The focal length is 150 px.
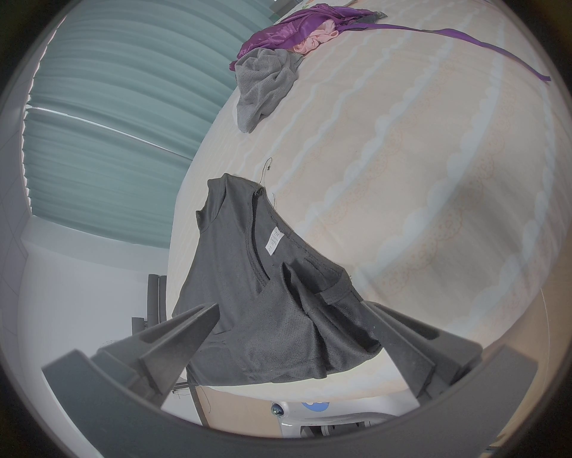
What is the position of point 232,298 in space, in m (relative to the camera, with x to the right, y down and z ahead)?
(-0.084, 0.109, 0.225)

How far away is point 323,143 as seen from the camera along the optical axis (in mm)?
168

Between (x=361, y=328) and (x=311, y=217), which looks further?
(x=311, y=217)

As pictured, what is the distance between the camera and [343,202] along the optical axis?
0.14 metres

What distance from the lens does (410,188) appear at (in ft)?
0.32

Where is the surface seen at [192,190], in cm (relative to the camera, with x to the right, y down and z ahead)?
(-48.2, -19.9, 70.6)

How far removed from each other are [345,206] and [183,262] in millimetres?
614

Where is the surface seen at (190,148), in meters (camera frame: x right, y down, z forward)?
(-0.947, -0.796, 1.283)

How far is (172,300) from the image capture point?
625 millimetres

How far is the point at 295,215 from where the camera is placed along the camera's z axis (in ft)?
0.57

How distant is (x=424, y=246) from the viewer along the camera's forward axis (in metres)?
0.09

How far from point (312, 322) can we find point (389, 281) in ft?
0.23

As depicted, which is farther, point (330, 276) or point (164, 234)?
point (164, 234)

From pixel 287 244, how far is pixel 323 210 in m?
0.05

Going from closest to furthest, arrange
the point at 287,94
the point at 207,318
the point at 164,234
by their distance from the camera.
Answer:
1. the point at 207,318
2. the point at 287,94
3. the point at 164,234

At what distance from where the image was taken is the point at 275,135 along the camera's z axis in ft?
0.80

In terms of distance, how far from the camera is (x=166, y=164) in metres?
1.30

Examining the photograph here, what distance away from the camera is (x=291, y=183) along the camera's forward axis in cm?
19.1

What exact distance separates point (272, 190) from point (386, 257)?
16.5 centimetres

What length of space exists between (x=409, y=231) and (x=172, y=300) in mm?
912

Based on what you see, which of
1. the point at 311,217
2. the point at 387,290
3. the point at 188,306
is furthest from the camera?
the point at 188,306

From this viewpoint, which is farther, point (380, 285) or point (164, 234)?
point (164, 234)

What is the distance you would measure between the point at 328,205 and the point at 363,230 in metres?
0.04
